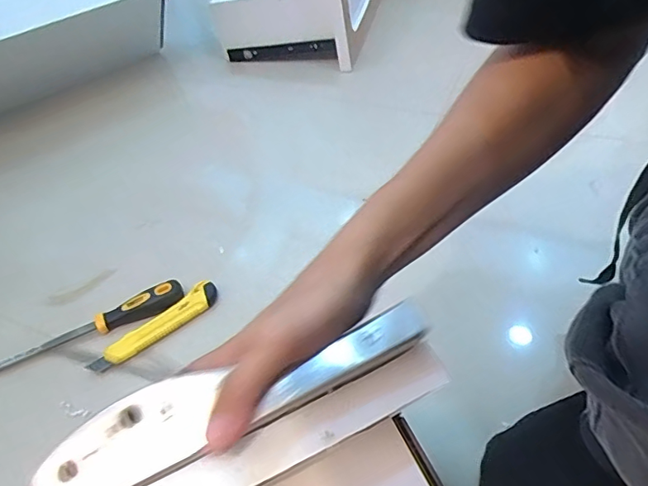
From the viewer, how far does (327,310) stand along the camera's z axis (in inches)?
9.62

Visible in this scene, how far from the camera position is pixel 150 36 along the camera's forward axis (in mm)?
1021

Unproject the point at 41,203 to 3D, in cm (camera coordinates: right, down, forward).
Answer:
(-43.4, -6.0, 74.2)

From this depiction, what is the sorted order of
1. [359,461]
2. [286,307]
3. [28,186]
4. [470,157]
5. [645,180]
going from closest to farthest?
[286,307]
[359,461]
[470,157]
[645,180]
[28,186]

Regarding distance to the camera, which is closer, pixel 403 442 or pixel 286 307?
pixel 286 307

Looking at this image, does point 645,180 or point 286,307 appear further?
point 645,180

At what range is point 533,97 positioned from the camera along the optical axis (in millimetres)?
305

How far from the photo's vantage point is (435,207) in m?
0.290

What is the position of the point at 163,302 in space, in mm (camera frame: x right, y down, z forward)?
(-193, 72, 588)

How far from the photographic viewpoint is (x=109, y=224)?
70.8 cm

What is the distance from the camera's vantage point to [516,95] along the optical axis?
30.4 centimetres

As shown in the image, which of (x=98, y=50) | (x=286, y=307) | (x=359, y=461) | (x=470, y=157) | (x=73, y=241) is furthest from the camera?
(x=98, y=50)

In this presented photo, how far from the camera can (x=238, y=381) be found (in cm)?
22.7

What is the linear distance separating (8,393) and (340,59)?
30.33 inches

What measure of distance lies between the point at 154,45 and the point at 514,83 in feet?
3.129

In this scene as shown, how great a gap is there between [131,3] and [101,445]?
0.837 metres

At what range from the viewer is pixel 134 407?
234mm

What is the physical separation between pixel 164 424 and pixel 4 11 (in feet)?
2.655

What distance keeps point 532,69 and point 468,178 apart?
77 millimetres

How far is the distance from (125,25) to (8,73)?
0.224m

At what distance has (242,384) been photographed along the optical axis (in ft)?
0.739

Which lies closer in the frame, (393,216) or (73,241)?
(393,216)

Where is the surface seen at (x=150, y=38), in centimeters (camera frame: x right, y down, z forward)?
(-36.3, -42.9, 102.5)
